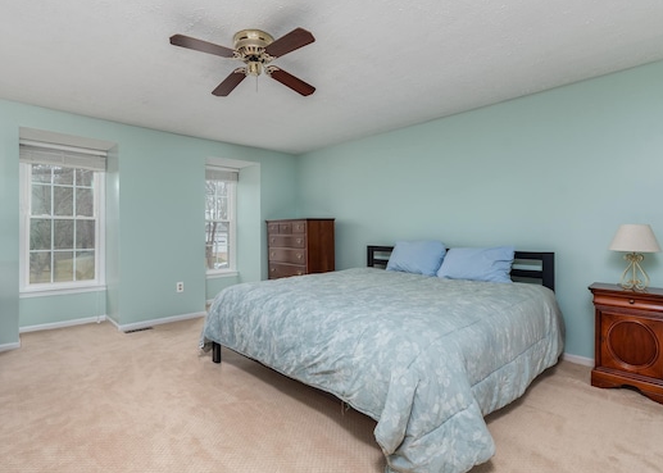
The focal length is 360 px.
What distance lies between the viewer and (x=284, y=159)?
5.78m

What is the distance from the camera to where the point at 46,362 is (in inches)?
124

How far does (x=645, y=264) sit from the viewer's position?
283cm

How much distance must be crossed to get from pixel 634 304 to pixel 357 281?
2.00m

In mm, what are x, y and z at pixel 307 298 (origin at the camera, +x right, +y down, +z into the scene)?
(-171, 427, 2507)

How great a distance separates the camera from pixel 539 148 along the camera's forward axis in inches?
132

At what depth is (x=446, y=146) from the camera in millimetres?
4029

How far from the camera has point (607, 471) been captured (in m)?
1.74

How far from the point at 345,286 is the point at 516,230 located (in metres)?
1.82

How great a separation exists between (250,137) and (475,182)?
2877mm

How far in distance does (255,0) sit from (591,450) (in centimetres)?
297

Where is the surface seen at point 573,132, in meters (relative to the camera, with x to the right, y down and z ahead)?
(2.10, -0.90, 3.16)

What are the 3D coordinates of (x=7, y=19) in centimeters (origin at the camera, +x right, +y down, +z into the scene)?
(-191, -127, 209)

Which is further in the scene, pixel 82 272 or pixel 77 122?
pixel 82 272

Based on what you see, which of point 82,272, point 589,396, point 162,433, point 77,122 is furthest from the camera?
point 82,272

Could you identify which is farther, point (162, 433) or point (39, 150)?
point (39, 150)

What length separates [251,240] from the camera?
5.60 m

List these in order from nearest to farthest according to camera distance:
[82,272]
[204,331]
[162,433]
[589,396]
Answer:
1. [162,433]
2. [589,396]
3. [204,331]
4. [82,272]

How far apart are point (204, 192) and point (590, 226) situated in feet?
14.1

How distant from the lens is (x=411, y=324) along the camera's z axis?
6.05 ft

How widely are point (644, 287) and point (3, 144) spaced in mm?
5637

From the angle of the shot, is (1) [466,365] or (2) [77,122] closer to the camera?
(1) [466,365]

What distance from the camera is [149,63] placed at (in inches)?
105
